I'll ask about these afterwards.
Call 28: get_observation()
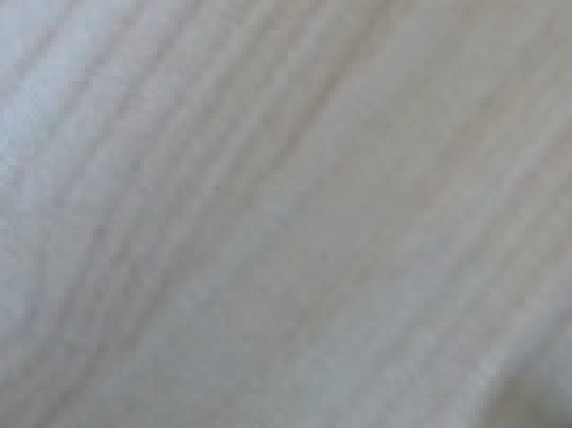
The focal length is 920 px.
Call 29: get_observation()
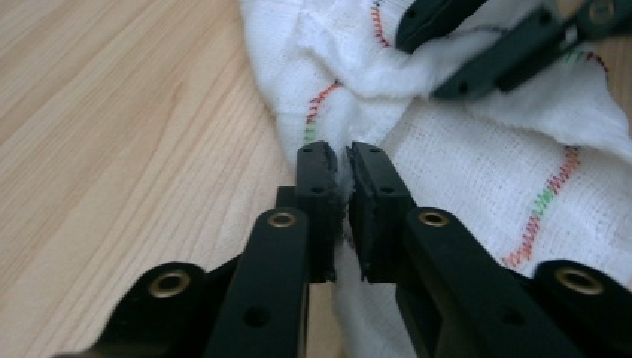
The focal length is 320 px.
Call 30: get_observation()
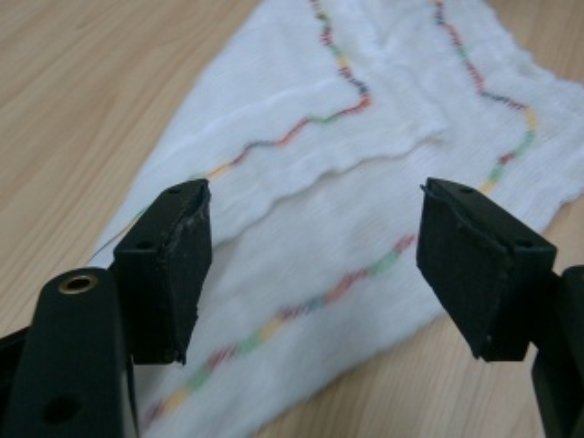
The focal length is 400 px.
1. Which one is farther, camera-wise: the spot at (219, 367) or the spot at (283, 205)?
spot at (283, 205)
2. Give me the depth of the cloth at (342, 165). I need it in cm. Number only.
17.8
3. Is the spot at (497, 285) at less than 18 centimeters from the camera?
yes
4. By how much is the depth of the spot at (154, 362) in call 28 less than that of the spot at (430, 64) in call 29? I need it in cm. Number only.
2.0
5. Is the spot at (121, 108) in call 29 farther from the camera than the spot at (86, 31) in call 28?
yes
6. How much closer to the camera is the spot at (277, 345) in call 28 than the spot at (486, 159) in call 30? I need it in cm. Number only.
8.1
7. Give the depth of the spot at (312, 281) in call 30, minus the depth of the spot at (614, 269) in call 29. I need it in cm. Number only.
6.5
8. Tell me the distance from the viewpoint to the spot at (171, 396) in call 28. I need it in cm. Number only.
9.7
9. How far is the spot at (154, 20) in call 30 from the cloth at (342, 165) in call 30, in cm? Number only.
16.7
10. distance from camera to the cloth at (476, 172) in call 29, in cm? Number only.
10.3
